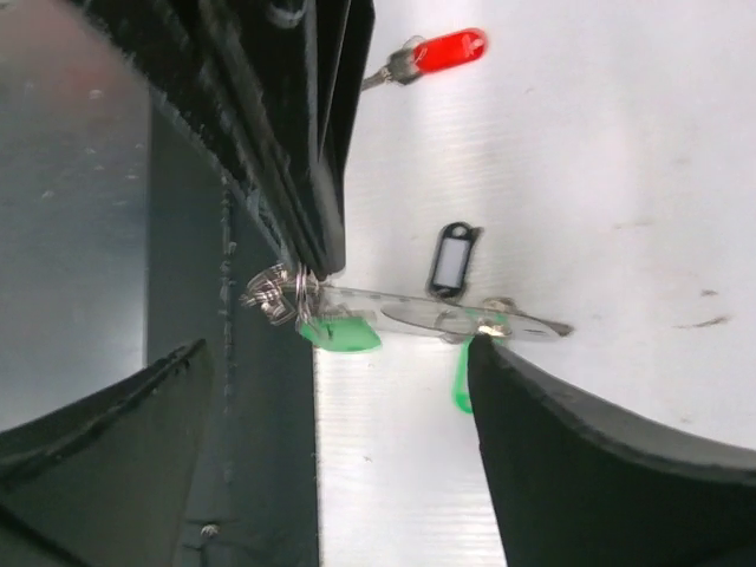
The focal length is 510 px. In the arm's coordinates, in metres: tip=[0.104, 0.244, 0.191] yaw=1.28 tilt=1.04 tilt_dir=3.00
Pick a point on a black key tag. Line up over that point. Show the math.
Black key tag: at (458, 236)
Spot straight below the gripper: (412, 355)
Offset right in the image ≈ 0.031 m
Offset up in the image ≈ 0.073 m
Image right, in the arm's axes = (cos(yaw), sin(yaw)) = (cos(1.28), sin(1.28)) = (0.287, 0.958)
Image up, in the arm's axes = (-sin(yaw), cos(yaw)) = (-0.958, 0.287)
Move = offset right · image right + offset up · image up = 0.031 · (0.287, 0.958) + 0.073 · (-0.958, 0.287) = (-0.061, 0.051) m
New position = tip + move = (0.104, 0.244) + (-0.061, 0.051) = (0.043, 0.295) m
Length of the move = √((-0.061)² + 0.051²) = 0.080 m
Lined up to begin with (within 0.02 m)? 0.080 ≥ 0.02, so no
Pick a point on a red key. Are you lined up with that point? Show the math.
Red key: at (444, 52)
Spot straight below the gripper: (412, 355)
Offset right in the image ≈ 0.027 m
Offset up in the image ≈ 0.197 m
Image right, in the arm's axes = (cos(yaw), sin(yaw)) = (cos(1.28), sin(1.28)) = (0.287, 0.958)
Image up, in the arm's axes = (-sin(yaw), cos(yaw)) = (-0.958, 0.287)
Move = offset right · image right + offset up · image up = 0.027 · (0.287, 0.958) + 0.197 · (-0.958, 0.287) = (-0.181, 0.082) m
New position = tip + move = (0.104, 0.244) + (-0.181, 0.082) = (-0.077, 0.326) m
Length of the move = √((-0.181)² + 0.082²) = 0.199 m
Lined up (within 0.02 m)? 0.199 ≥ 0.02, so no
